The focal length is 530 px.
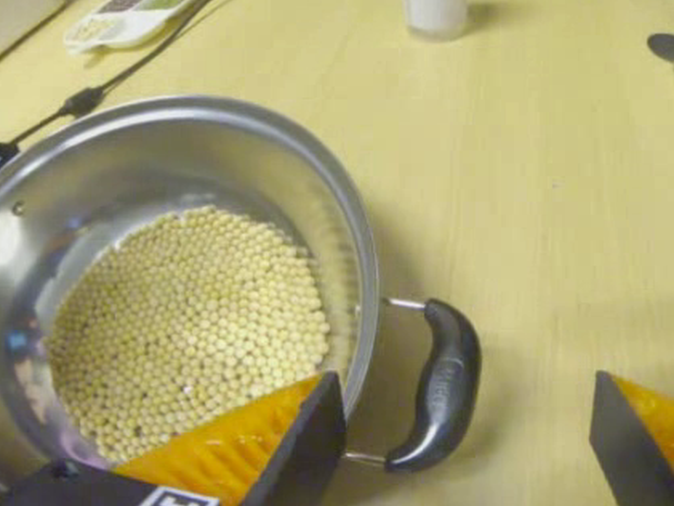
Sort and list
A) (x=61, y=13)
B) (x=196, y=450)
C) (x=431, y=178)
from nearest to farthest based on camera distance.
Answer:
(x=196, y=450) < (x=431, y=178) < (x=61, y=13)

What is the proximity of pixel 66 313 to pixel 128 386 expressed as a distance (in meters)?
0.077

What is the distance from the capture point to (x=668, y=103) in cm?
33.9

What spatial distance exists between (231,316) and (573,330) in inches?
7.38

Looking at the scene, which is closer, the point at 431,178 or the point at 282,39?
the point at 431,178

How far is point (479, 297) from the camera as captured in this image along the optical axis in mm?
274

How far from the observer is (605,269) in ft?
0.877

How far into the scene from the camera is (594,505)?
0.195 m

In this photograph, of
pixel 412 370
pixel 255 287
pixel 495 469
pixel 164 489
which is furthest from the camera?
pixel 255 287

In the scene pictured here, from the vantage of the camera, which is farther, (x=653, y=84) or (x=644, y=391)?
(x=653, y=84)

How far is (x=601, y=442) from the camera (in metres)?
0.128

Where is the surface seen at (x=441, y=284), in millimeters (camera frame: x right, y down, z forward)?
(57, 20, 284)

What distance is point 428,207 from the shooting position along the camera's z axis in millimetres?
318

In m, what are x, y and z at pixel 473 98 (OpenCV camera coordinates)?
(0.104, -0.137, 0.376)

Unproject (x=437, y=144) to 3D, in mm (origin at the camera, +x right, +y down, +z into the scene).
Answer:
(70, -86, 350)

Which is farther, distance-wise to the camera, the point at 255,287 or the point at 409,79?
the point at 409,79

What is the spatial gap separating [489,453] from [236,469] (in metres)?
0.159

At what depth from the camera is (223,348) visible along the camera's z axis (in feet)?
0.910

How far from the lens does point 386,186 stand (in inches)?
13.18

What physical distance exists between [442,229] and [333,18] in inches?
12.76

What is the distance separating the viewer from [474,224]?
0.304 metres

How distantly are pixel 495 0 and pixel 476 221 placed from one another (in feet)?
1.115

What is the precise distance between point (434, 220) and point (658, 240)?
5.59 inches
